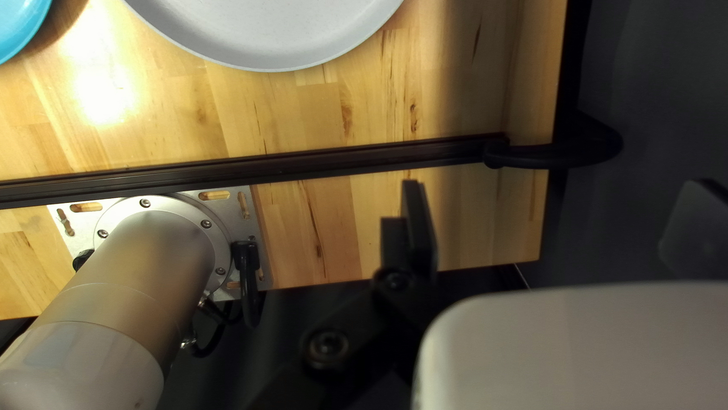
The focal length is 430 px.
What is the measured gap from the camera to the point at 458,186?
1.369 feet

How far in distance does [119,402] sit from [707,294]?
11.22 inches

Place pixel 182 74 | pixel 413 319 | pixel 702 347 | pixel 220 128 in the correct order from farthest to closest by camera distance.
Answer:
1. pixel 220 128
2. pixel 182 74
3. pixel 413 319
4. pixel 702 347

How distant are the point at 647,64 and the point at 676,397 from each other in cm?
41.0

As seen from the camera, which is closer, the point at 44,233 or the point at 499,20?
the point at 499,20

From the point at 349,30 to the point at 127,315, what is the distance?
25.9cm

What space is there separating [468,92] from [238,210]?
0.778ft

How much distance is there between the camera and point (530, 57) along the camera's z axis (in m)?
0.362

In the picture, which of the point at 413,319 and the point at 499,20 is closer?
the point at 413,319

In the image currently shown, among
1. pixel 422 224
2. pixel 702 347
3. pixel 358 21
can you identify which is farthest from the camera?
pixel 358 21

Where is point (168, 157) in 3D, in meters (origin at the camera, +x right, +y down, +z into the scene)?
(-0.175, -0.043, 0.389)

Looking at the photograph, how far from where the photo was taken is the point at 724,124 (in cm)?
32.0

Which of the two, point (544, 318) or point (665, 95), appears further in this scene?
point (665, 95)

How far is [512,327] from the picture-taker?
0.235ft

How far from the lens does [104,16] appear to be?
33.3cm

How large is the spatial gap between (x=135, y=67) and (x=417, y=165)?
9.73 inches

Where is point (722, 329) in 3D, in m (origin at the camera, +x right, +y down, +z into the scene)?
(0.058, 0.020, 0.069)

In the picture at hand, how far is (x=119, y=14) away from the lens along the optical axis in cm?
33.3

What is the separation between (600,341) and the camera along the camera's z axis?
6.8 centimetres

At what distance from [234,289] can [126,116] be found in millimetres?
194

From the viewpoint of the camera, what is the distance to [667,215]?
378 mm

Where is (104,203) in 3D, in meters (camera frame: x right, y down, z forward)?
(-0.240, -0.001, 0.403)

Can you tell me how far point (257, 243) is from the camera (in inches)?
17.02
